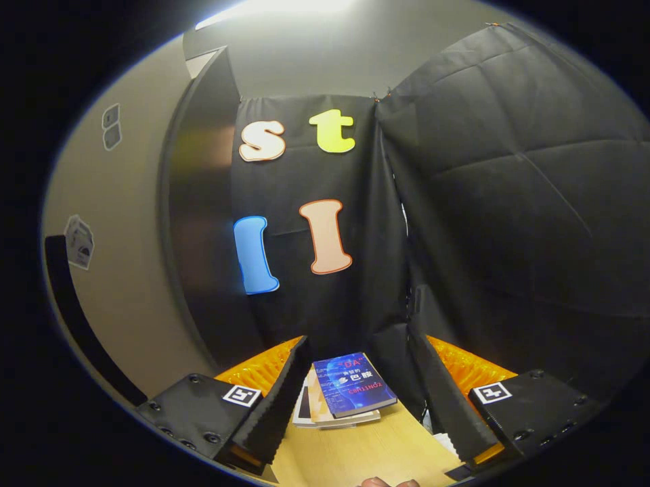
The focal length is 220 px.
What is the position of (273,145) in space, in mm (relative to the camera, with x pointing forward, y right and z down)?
(801, -226, -451)

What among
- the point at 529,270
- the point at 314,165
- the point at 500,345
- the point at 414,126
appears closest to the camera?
the point at 529,270

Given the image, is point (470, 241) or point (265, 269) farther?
point (265, 269)

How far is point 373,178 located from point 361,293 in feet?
1.876

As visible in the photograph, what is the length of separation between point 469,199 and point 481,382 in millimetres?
559

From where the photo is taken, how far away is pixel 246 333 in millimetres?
464

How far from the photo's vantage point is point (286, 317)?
805 mm

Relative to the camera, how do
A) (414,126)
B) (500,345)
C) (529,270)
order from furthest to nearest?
(414,126) > (500,345) > (529,270)

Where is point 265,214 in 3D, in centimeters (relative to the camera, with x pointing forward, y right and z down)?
(79.0, -22.4, -12.1)

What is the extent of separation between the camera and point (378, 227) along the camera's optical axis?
0.879 metres

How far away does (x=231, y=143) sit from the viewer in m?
0.518

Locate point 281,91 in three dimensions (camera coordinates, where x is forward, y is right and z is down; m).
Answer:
(0.852, -0.273, -0.882)

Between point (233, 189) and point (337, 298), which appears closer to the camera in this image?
point (233, 189)

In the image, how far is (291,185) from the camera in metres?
0.822

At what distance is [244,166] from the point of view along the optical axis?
76.9 centimetres

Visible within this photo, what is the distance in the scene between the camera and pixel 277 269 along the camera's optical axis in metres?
0.798

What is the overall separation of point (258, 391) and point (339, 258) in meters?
0.794

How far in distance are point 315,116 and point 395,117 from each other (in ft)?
1.191

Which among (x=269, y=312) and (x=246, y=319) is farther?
(x=269, y=312)

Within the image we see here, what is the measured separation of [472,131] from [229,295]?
748 mm

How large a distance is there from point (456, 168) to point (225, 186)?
618 millimetres

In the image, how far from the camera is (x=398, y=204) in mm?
836

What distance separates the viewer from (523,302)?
13.52 inches
